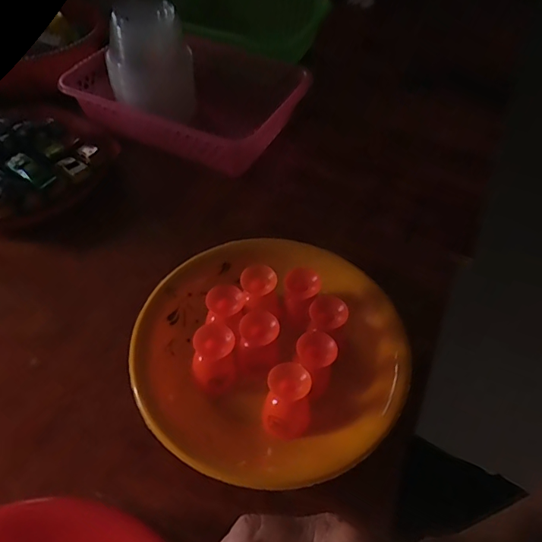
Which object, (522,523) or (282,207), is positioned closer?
(522,523)

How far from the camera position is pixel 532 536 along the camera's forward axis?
0.27 m

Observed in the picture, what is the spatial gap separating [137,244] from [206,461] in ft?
0.90

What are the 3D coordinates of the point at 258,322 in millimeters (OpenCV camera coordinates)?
(-11, 45, 395)

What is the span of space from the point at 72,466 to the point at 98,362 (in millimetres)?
95

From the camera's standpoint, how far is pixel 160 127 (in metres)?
0.57

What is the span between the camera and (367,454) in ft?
1.15

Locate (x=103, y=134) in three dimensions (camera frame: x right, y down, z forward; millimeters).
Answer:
(-216, -176, 575)

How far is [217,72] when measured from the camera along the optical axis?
0.69 m

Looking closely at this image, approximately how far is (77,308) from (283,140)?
1.153 feet

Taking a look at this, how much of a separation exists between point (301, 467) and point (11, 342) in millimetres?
305

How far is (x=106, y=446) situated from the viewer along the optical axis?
379mm

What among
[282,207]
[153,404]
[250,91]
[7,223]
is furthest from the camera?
[250,91]

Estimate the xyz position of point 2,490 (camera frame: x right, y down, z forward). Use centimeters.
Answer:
(-21.1, 17.2, 35.1)

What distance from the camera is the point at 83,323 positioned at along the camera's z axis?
1.486 feet

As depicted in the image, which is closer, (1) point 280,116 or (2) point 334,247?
(2) point 334,247

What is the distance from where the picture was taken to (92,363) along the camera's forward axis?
0.42 metres

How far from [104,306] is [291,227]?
0.787 ft

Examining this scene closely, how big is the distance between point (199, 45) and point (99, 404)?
0.55 metres

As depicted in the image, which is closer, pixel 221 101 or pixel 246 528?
pixel 246 528

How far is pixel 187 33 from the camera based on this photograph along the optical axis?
694mm

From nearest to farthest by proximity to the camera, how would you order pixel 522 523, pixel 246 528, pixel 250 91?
pixel 246 528 → pixel 522 523 → pixel 250 91

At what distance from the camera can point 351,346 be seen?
0.43m
